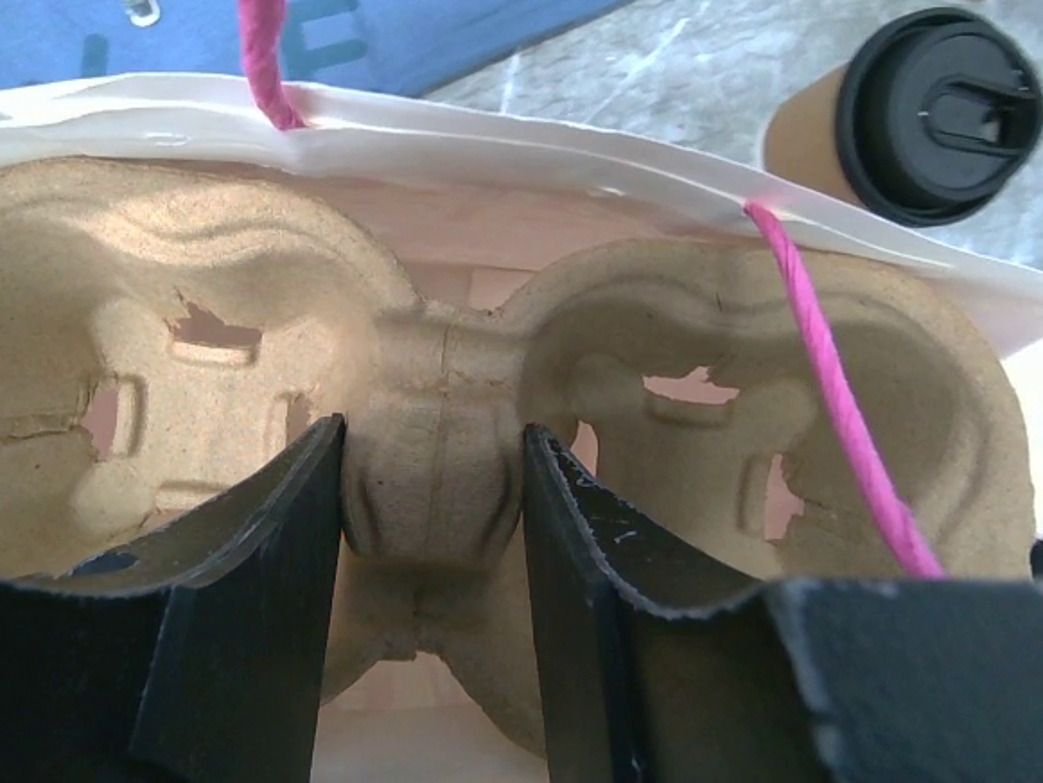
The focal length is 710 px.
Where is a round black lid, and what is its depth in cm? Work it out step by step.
Position in the image: (937, 108)
Endpoints: (862, 47), (1000, 186)
Apparent span = sqrt((1000 - 862)^2 + (186 - 47)^2) = 196 px
Real span ≈ 8.1 cm
Distance from the camera = focal length * real span / apparent span = 710 * 8.1 / 196 = 29.3 cm
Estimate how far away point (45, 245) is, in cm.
13.2
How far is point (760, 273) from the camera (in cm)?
13.6
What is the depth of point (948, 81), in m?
0.281
